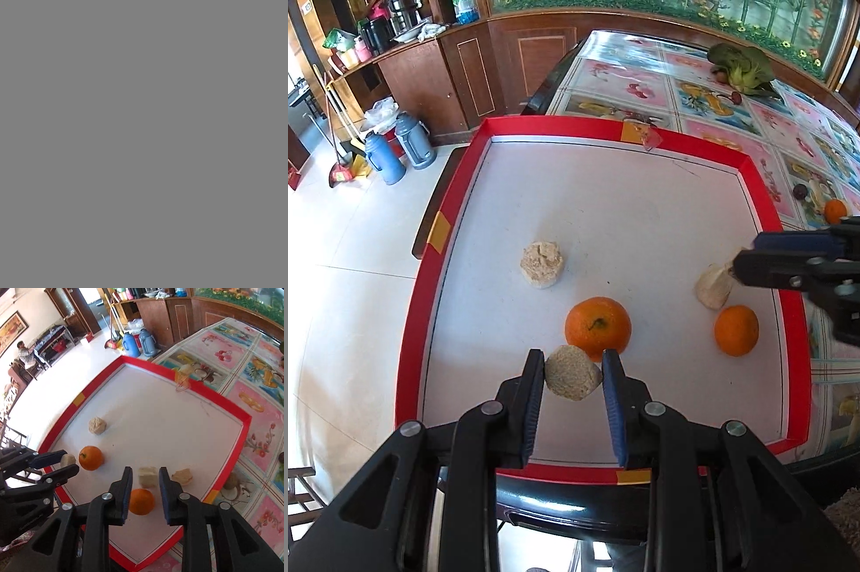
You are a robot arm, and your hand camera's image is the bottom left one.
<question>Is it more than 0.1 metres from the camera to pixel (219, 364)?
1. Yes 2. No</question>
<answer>1</answer>
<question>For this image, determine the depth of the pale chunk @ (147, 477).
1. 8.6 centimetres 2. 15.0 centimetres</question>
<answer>2</answer>
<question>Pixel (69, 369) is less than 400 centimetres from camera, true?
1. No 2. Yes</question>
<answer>2</answer>
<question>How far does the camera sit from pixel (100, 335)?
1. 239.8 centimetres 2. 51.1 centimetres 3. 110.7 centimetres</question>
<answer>1</answer>
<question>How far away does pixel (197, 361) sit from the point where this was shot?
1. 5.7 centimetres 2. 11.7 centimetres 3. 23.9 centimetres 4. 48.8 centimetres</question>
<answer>3</answer>
